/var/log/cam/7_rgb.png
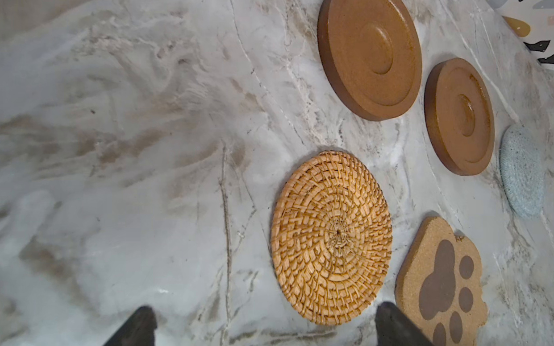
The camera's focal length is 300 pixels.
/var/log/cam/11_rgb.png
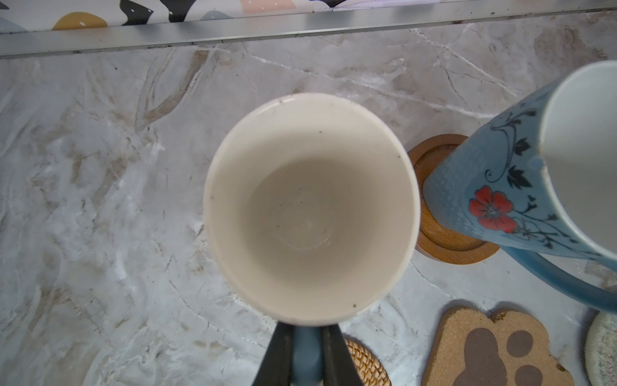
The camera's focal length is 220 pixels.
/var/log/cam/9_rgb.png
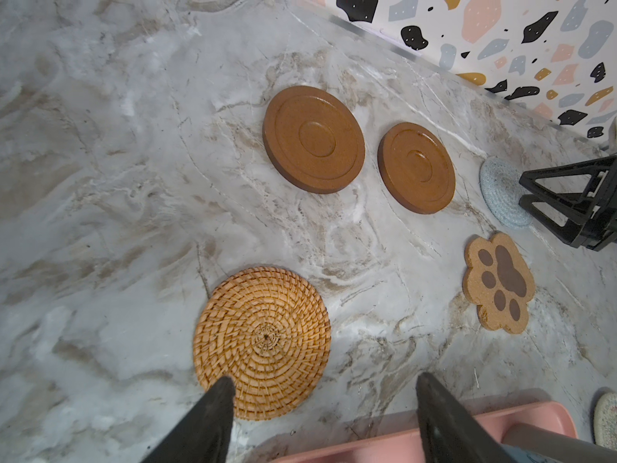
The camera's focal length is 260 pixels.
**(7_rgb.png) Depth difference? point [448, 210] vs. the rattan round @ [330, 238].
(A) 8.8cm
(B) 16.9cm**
(A)

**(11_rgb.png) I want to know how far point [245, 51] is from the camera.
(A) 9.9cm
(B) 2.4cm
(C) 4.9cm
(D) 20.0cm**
(D)

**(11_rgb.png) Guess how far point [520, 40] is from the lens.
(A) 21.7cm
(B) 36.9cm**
(A)

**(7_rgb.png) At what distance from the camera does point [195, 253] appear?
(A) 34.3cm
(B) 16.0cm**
(B)

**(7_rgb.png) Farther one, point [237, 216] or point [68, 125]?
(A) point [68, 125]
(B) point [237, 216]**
(B)

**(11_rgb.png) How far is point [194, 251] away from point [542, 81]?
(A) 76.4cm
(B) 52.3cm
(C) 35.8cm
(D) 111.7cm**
(C)

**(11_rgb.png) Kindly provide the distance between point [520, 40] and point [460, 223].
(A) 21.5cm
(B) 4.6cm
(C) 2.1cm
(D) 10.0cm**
(A)

